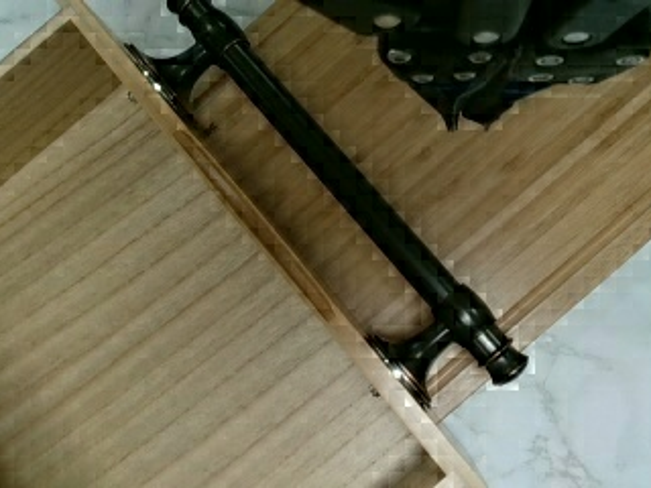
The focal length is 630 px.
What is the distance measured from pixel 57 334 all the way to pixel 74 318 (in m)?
0.016

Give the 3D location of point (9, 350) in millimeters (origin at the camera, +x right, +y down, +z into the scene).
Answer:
(-220, 74, 445)

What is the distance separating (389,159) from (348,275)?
0.085 metres

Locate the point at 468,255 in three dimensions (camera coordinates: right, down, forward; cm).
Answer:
(9.6, 0.7, 41.7)

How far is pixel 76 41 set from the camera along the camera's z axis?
0.397 metres

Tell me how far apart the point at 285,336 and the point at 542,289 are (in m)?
0.172

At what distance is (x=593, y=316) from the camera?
0.417 metres

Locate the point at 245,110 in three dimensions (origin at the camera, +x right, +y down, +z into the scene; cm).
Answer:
(-5.7, -9.5, 44.8)

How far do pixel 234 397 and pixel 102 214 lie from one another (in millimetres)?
159

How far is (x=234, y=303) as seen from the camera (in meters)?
0.430

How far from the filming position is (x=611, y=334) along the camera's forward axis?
0.413 meters

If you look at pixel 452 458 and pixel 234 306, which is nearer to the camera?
pixel 452 458

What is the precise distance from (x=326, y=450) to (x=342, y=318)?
0.125 metres

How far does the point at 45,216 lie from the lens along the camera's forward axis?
45.3 cm

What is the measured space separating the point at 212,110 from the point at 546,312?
268 mm

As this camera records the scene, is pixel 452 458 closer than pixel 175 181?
Yes

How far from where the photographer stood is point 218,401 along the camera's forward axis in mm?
424

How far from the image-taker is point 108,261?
1.455 ft

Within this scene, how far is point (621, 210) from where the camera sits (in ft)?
1.339

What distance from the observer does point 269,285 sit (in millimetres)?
428
